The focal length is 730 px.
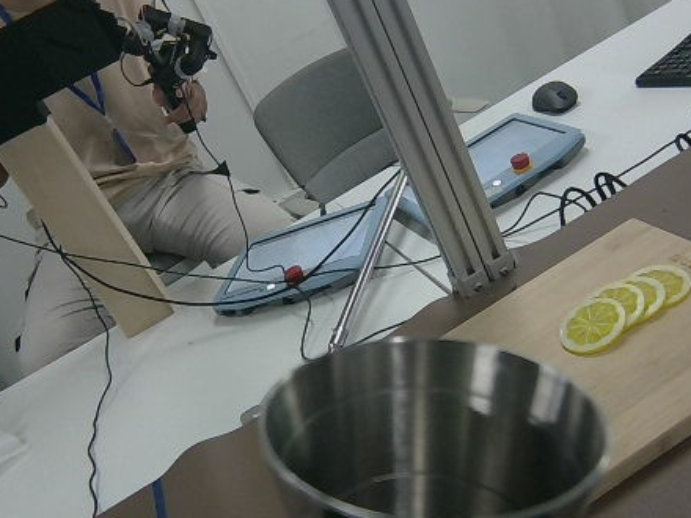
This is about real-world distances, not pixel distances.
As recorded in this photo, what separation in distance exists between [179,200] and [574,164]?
86.3 cm

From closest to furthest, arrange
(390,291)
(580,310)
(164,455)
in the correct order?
(580,310) → (164,455) → (390,291)

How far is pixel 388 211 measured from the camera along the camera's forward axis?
1177mm

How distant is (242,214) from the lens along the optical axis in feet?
4.962

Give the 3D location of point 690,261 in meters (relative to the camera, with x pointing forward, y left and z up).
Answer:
(0.638, -0.304, -0.002)

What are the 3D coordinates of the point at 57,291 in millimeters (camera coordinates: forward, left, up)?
(1508, 589, -66)

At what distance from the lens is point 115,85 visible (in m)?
1.626

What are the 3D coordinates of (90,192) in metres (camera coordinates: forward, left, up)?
(1.222, 0.424, 0.111)

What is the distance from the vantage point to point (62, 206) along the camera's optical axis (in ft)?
3.980

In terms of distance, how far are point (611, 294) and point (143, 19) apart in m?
0.926

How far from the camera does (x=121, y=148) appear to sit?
1.667 meters

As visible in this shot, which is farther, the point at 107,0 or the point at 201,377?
the point at 107,0

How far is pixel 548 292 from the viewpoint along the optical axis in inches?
27.03

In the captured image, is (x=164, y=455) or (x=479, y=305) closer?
(x=479, y=305)

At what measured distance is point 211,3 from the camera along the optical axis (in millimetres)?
2465

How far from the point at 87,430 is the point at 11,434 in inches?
6.84

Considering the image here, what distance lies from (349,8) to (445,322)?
12.48 inches

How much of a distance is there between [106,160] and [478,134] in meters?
0.854

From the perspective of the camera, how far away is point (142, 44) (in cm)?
120.8

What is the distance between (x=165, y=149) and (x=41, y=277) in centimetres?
39.1

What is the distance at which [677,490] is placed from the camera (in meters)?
0.479

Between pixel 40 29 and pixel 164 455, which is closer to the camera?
pixel 164 455

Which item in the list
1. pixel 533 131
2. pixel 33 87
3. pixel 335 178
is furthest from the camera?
pixel 335 178
